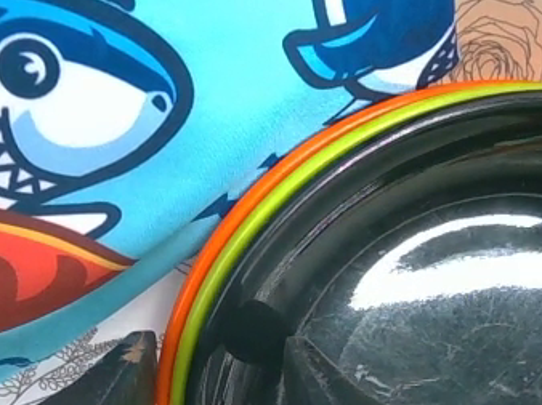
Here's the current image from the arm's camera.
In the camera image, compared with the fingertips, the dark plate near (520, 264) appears higher.
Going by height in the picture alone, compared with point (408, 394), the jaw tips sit higher.
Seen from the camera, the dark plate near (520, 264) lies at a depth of 15.4 cm.
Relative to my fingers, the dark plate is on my right.
